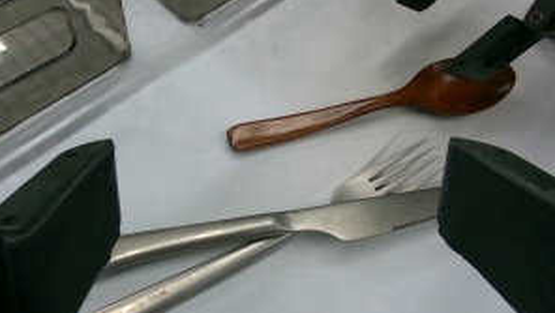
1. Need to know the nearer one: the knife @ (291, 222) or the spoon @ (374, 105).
The knife, it seems.
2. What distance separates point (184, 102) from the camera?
It's roughly 24 centimetres from the lens.
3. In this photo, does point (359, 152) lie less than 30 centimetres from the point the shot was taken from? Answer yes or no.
Yes
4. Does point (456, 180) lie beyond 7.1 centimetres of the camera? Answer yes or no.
Yes
